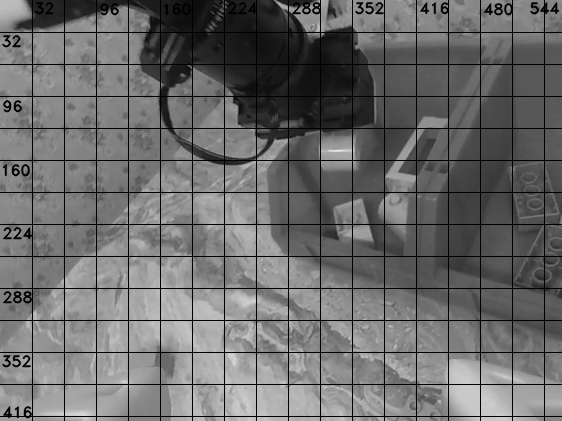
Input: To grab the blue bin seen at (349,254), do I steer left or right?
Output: Hmm, right.
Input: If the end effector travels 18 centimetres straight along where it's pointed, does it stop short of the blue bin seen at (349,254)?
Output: yes
